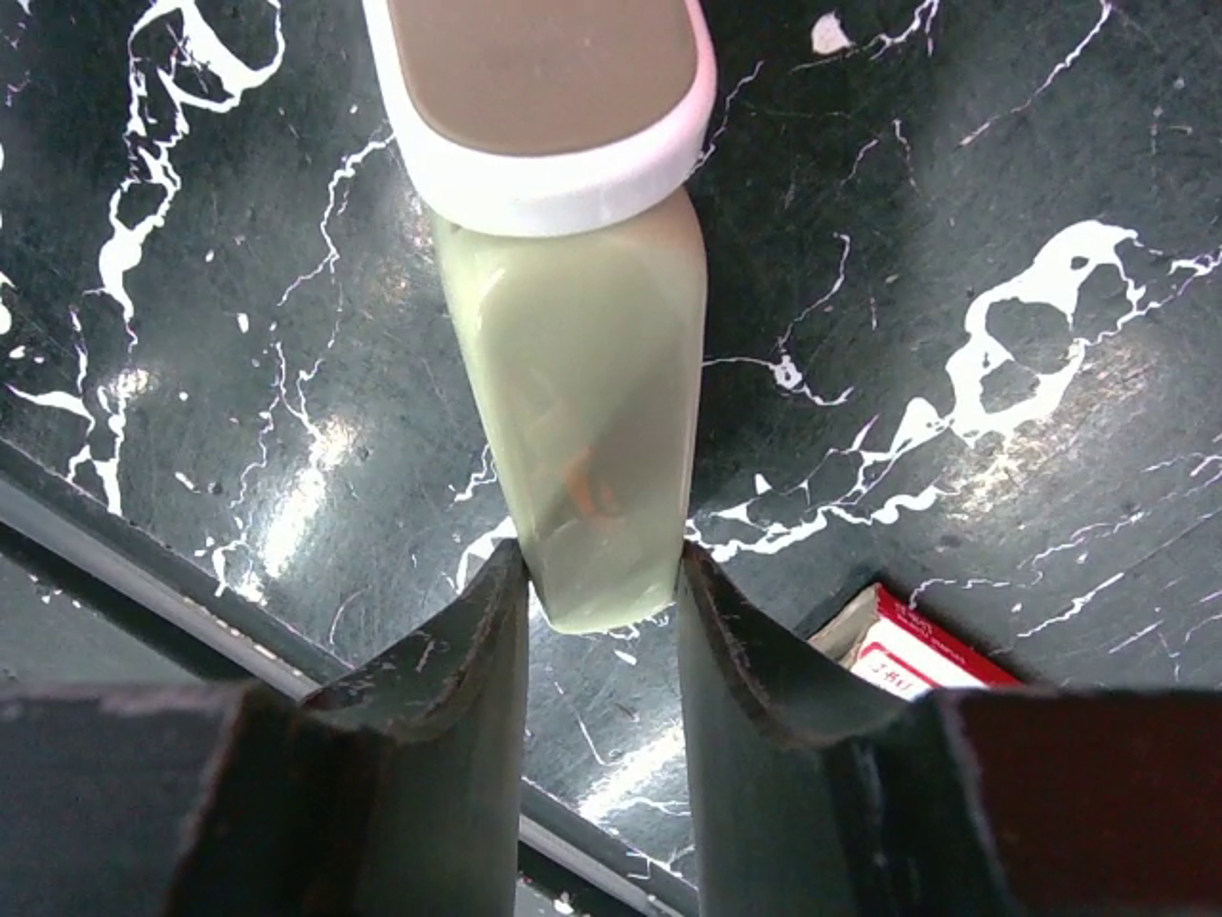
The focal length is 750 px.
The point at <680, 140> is 5.8 cm above the countertop.
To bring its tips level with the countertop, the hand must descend 2.3 cm.
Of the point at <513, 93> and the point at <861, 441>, the point at <861, 441> is lower.
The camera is 14.1 cm above the countertop.
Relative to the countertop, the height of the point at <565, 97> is 6.1 cm.
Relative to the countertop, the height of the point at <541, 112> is 6.2 cm.
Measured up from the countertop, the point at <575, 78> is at 6.0 cm.
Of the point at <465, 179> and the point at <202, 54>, the point at <465, 179> is higher.
